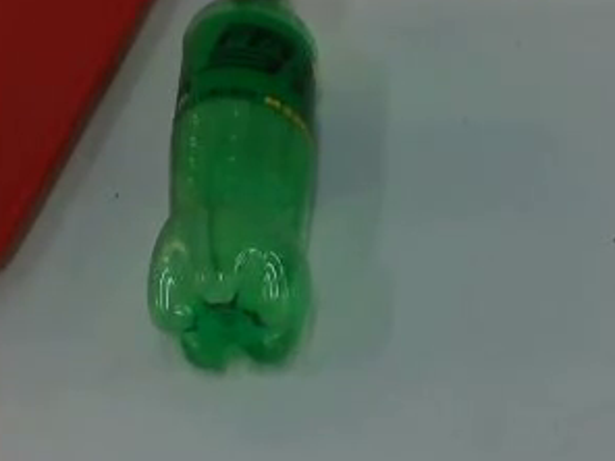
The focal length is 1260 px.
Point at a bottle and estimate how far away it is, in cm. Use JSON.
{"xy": [231, 289], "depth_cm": 45.9}
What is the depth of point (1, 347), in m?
0.511
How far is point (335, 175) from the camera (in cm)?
56.5
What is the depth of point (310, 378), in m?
0.491
